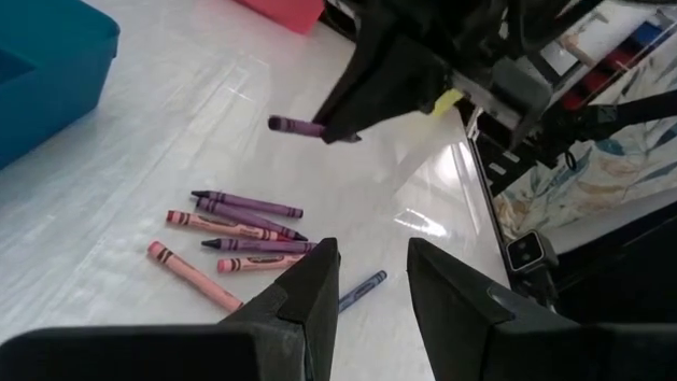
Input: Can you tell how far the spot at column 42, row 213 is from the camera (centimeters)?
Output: 20.7
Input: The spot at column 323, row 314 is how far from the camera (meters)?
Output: 0.074
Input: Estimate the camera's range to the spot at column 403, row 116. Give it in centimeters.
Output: 58.6
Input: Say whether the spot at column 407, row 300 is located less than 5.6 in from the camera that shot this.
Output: Nope.
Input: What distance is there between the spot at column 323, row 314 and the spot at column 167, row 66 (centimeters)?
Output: 36.9
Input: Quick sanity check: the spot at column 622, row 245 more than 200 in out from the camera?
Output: Nope.
